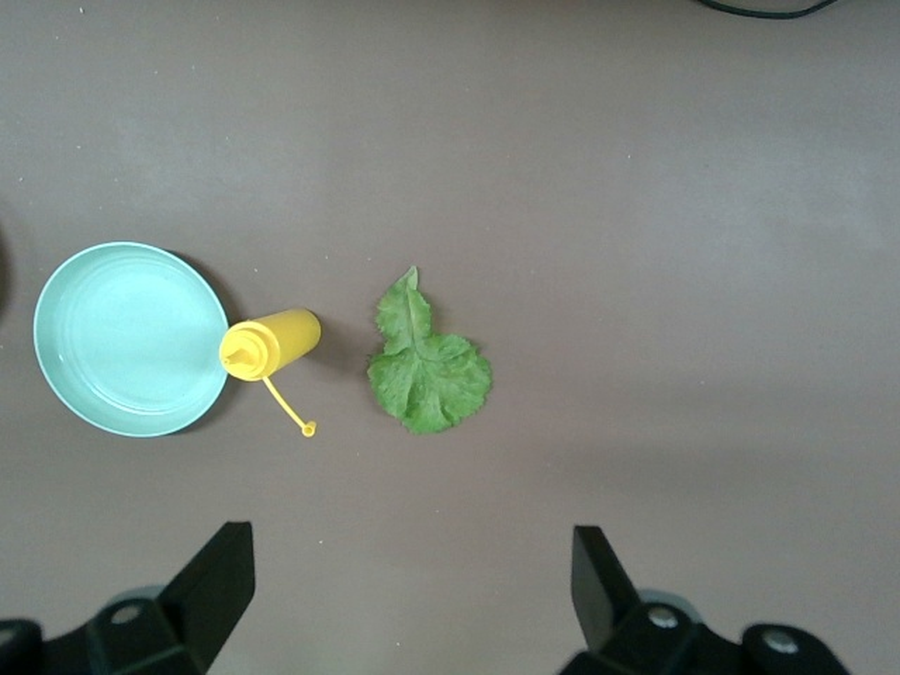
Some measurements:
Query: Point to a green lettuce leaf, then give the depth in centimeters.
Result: [426, 369], 55.8 centimeters
